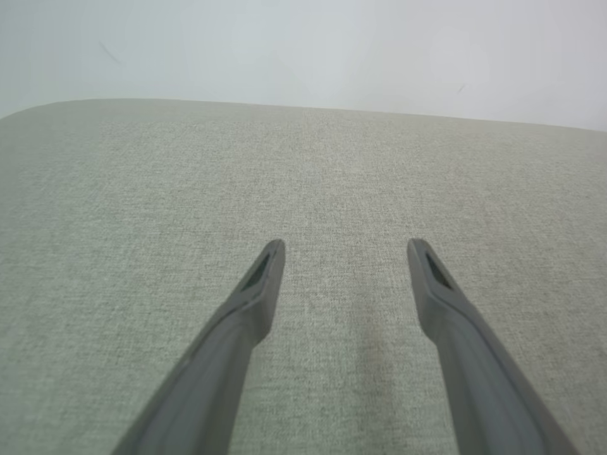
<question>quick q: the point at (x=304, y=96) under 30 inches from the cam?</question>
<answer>yes</answer>
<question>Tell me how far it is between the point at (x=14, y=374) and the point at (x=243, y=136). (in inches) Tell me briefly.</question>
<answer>Around 8.3 inches.</answer>
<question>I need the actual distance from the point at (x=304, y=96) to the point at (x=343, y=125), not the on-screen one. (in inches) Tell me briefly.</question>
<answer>Around 9.6 inches, point to point.</answer>
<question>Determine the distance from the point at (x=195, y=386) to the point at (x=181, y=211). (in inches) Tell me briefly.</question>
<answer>roughly 5.7 inches</answer>
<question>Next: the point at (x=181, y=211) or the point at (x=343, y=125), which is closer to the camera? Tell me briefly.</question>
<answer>Closer: the point at (x=181, y=211)</answer>
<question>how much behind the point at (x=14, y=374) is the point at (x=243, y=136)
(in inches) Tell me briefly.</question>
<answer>Approximately 5.9 inches.</answer>
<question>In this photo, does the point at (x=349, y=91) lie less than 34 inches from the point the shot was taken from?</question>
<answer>yes</answer>
